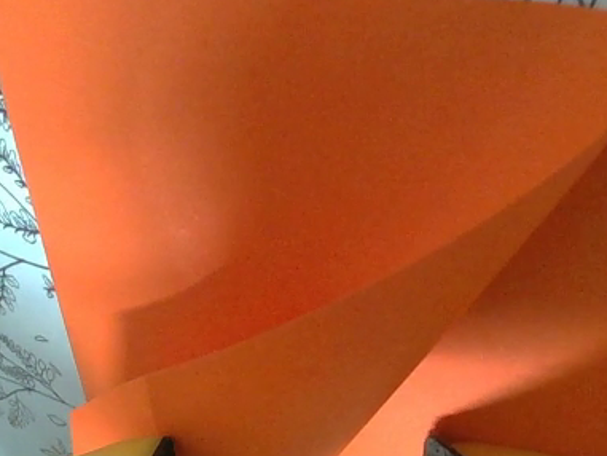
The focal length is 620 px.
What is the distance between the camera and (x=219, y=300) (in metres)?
0.095

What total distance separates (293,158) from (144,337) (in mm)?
50

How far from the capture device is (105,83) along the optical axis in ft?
0.279

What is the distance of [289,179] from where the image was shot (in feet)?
0.257

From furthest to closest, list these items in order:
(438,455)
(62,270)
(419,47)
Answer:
(62,270) > (438,455) > (419,47)

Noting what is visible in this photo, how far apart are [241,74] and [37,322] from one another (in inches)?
3.55

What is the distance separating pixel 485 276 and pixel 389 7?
3.2cm

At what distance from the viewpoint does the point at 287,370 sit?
86 mm

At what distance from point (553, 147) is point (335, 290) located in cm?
3.4

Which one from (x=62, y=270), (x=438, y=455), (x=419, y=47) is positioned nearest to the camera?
(x=419, y=47)

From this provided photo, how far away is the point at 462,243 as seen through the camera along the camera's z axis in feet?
0.232

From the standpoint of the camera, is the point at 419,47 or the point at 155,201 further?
the point at 155,201

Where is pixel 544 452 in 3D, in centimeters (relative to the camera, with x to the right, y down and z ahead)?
(3.1, 2.9, 8.0)

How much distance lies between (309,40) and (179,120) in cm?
2.2

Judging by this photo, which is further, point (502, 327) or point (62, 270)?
point (62, 270)

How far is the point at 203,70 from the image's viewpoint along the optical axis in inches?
3.02

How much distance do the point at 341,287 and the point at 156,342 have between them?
0.041 m

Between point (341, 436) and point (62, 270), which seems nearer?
point (341, 436)

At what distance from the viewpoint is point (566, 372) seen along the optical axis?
7.3 centimetres

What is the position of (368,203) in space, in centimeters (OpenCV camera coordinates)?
(0.8, -0.3, 7.5)

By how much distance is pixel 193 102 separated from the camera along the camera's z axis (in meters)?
0.079

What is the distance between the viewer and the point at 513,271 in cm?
7.0

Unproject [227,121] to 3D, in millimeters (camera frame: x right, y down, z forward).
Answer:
(-10, -13, 79)
